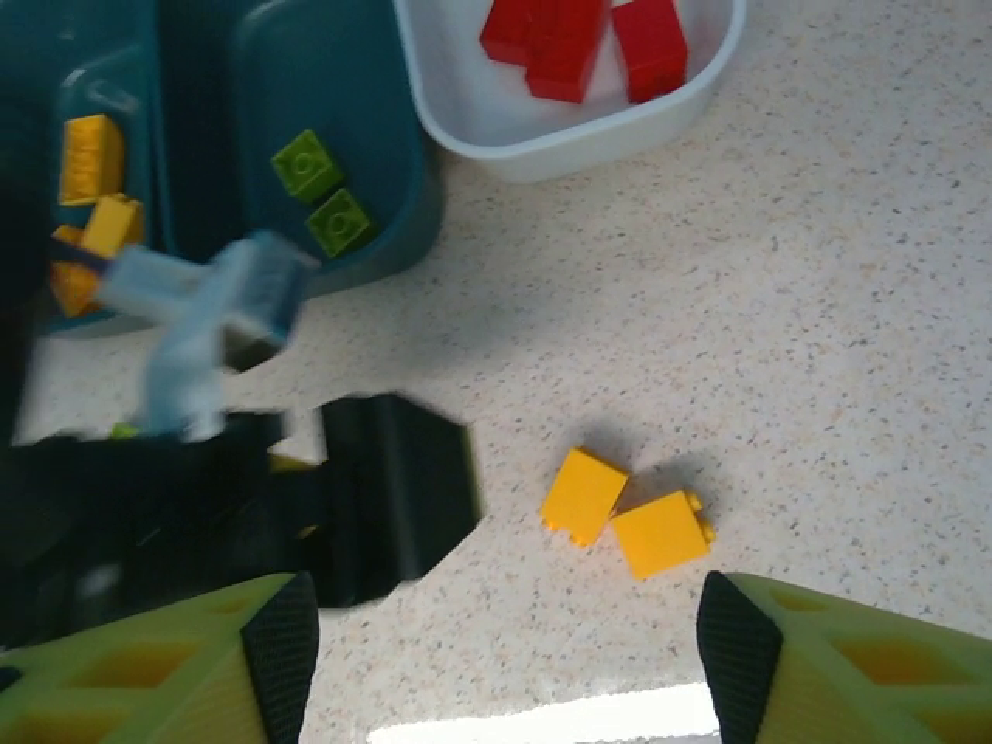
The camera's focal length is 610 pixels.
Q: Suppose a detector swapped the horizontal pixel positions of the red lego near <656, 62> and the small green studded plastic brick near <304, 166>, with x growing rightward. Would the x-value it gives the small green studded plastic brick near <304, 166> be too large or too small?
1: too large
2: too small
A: 1
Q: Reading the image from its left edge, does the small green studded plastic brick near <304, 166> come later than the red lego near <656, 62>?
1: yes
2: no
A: 2
